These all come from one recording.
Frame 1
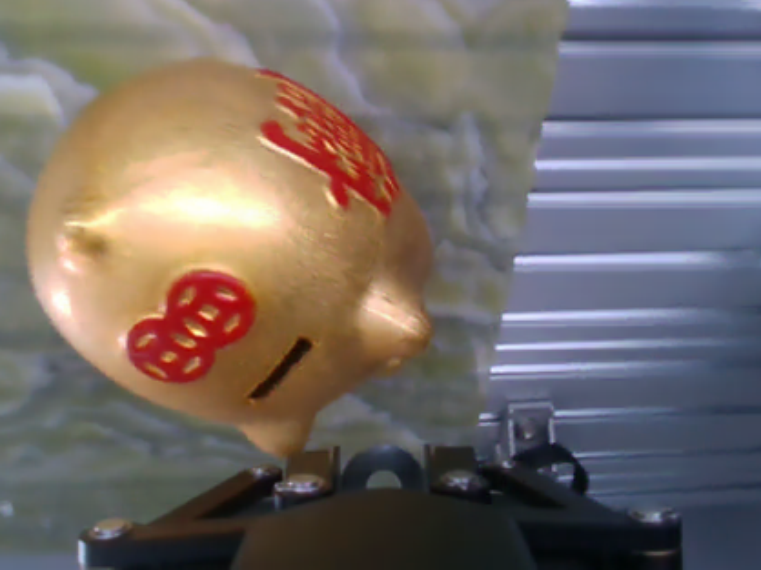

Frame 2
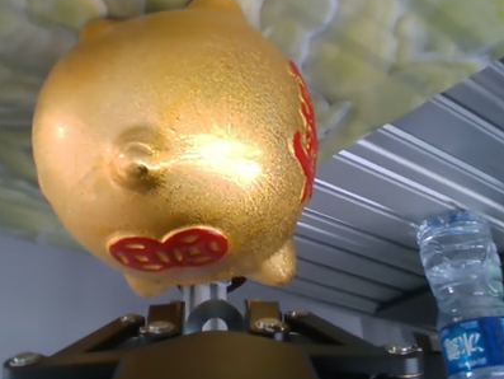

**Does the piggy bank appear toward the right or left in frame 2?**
left

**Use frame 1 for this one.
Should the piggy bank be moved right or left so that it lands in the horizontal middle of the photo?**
right

